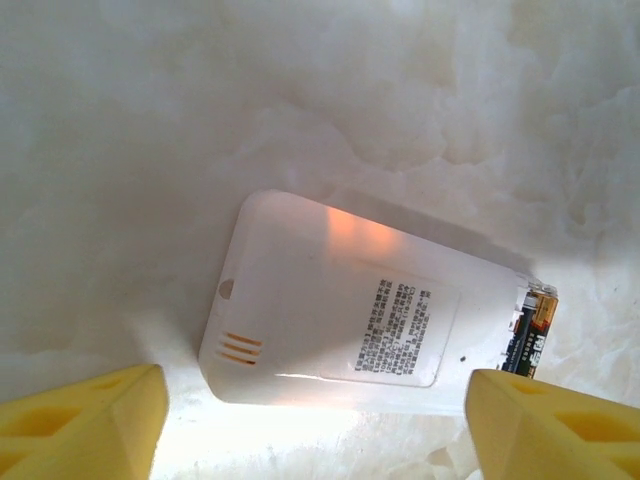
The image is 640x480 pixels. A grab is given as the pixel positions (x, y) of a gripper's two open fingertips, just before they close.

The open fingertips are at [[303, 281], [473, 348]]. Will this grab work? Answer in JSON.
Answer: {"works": false, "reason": "too_narrow"}

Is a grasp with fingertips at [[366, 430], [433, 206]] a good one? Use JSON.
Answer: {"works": true}

